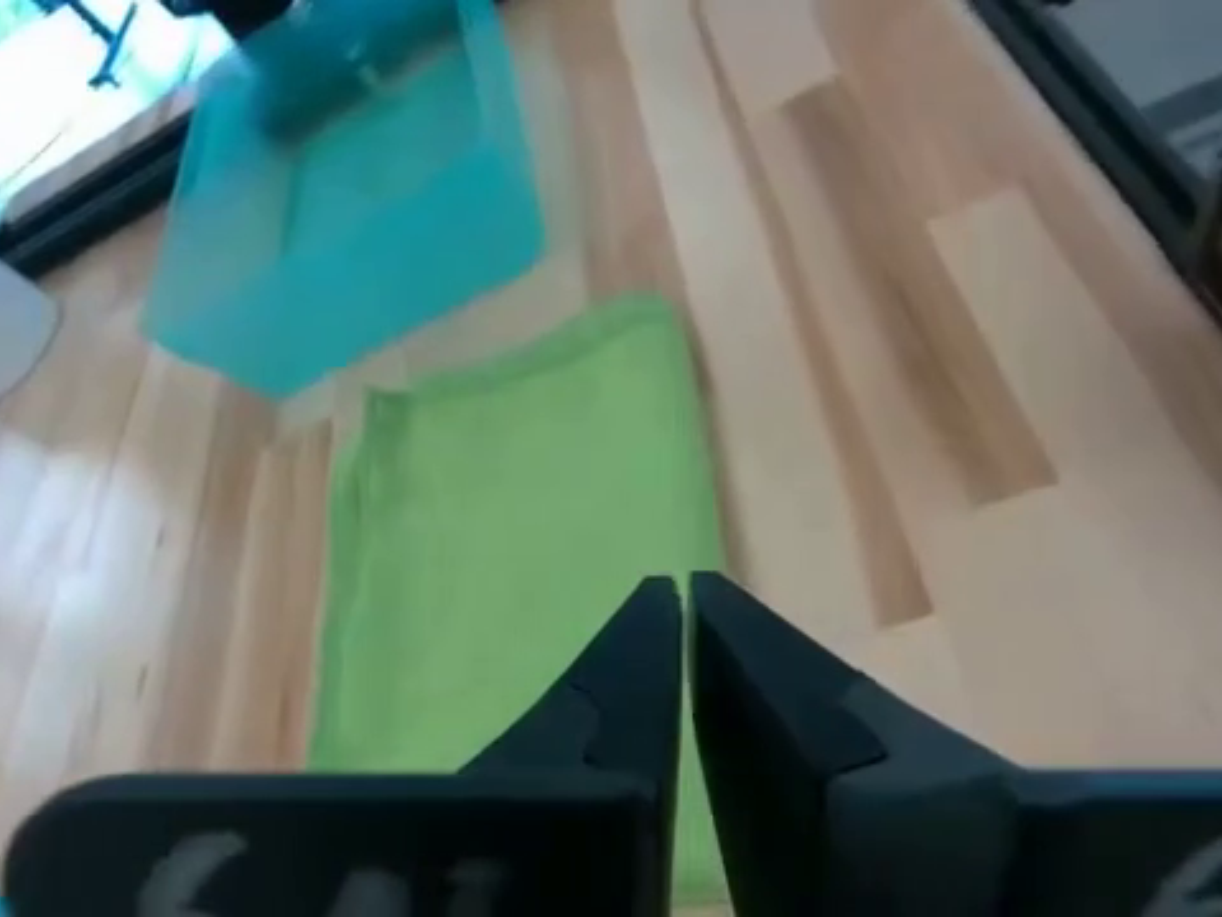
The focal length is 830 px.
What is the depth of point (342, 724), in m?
0.29
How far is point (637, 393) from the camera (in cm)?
31.1
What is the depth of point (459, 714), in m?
0.27
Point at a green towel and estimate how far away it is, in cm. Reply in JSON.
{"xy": [520, 485], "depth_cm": 31.4}
